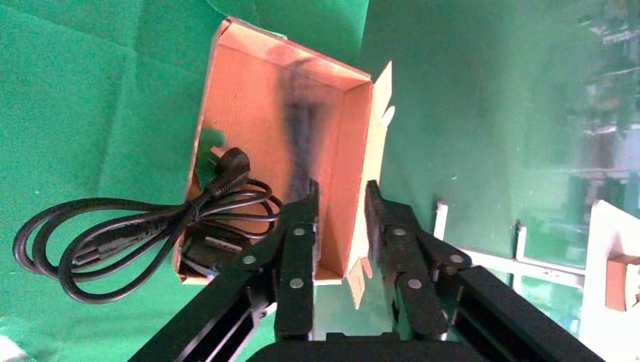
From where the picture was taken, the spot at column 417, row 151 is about 161.6 cm away.
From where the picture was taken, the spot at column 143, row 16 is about 30.2 cm away.
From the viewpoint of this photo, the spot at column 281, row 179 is 38.7 cm away.
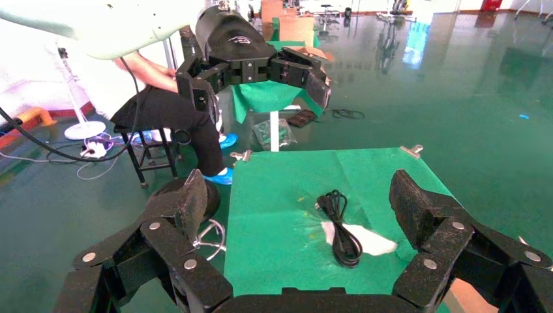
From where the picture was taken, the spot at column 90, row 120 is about 249.5 cm away.
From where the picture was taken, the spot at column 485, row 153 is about 212.6 cm away.
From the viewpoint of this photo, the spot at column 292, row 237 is 64.7 cm away.
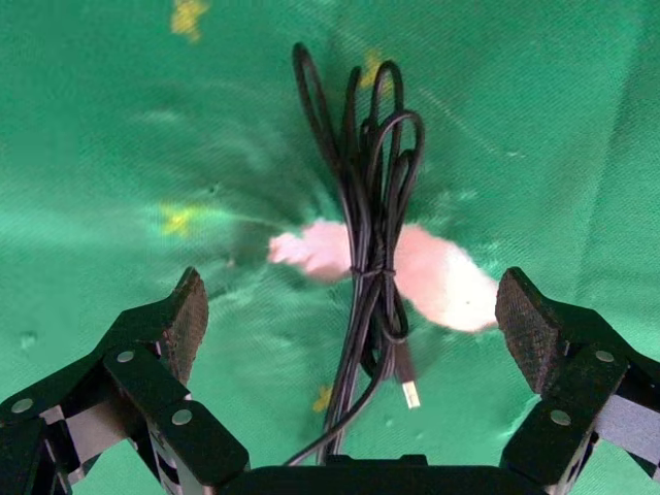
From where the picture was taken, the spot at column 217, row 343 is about 17.2 cm away.
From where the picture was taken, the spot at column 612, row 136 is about 17.8 cm away.
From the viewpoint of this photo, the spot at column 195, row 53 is 15.3 cm away.
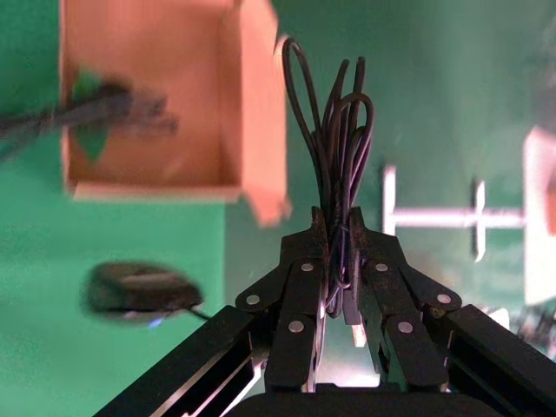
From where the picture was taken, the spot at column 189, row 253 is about 48.4 cm away.
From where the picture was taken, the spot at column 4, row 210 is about 38.2 cm away.
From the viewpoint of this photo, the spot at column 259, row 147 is 51.7 cm away.
